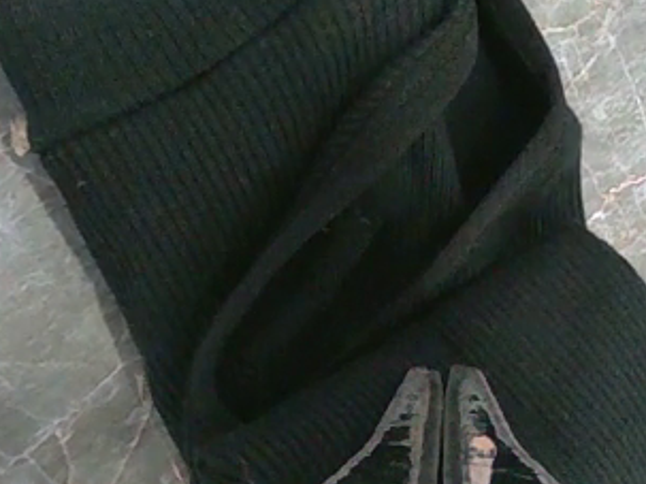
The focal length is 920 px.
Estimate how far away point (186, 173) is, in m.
0.141
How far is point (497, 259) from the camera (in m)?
0.168
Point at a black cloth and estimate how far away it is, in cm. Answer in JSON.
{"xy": [305, 128], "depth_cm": 14.6}
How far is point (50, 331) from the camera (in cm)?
14.6
